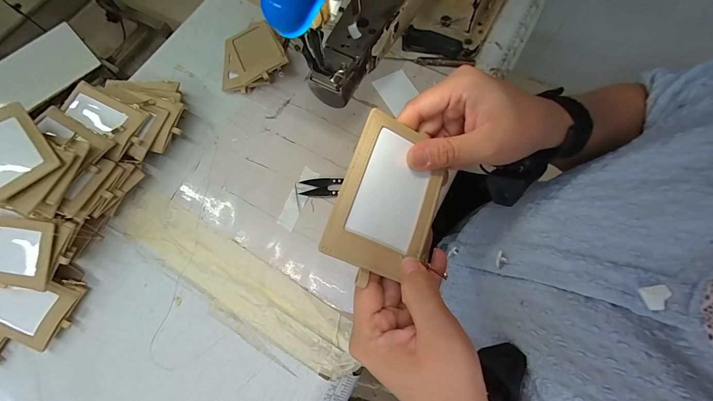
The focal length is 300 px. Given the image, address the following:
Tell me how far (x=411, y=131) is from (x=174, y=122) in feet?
1.10

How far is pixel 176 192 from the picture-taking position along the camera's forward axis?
1.332ft

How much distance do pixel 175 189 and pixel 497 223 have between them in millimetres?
409

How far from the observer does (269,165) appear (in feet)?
1.35

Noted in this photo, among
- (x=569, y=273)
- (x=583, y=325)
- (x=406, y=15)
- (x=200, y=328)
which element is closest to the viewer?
(x=583, y=325)

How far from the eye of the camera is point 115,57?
129.4 cm

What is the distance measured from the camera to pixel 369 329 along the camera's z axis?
187 millimetres

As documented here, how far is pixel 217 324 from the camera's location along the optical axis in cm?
35.4

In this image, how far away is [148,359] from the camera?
1.128 ft

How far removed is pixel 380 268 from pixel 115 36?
173.3cm

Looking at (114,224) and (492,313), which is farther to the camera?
(114,224)

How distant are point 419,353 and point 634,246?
168 mm

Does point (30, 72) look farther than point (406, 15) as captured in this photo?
Yes

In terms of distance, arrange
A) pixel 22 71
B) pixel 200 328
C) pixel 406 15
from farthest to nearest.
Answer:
pixel 22 71 > pixel 200 328 > pixel 406 15

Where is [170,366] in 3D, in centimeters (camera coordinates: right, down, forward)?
(-21.1, 18.8, 34.1)

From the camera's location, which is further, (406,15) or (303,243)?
(303,243)

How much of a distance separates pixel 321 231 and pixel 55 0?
5.203 ft

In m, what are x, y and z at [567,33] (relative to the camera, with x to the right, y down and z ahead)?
(0.818, -0.646, 1.165)

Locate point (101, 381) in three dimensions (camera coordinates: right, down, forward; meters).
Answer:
(-0.288, 0.205, 0.340)

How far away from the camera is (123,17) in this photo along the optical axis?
1.31m

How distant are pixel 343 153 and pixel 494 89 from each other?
24.0 centimetres

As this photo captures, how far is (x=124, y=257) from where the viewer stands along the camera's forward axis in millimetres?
382

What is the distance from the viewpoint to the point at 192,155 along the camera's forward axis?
42.3cm
